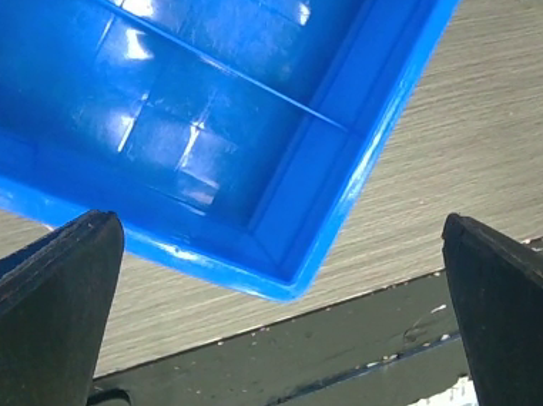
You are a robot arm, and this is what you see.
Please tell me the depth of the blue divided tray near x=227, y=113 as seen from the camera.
0.327 m.
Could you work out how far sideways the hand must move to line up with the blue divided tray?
0.034 m left.
